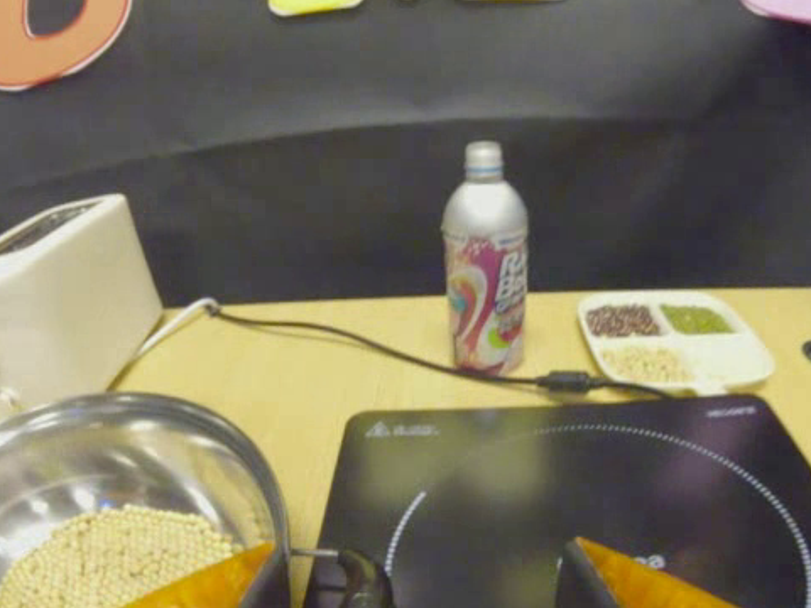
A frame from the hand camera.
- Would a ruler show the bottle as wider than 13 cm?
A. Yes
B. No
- B. No
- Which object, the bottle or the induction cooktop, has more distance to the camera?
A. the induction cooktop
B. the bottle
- B. the bottle
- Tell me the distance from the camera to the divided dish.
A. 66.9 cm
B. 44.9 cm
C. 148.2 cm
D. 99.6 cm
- B. 44.9 cm
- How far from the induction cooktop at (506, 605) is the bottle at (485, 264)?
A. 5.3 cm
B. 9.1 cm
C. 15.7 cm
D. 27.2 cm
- D. 27.2 cm
